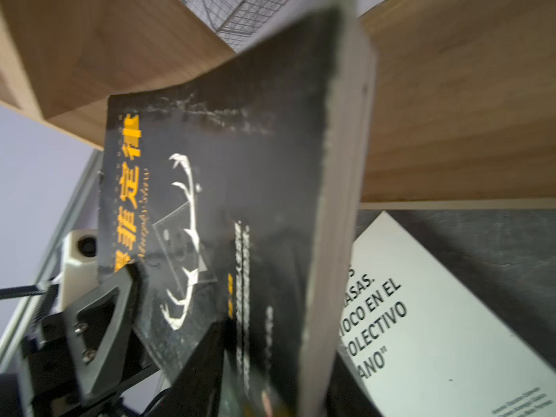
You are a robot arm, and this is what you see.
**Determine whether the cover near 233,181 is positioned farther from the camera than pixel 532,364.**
no

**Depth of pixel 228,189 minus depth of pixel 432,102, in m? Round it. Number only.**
-0.08

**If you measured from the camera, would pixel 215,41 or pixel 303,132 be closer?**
pixel 303,132

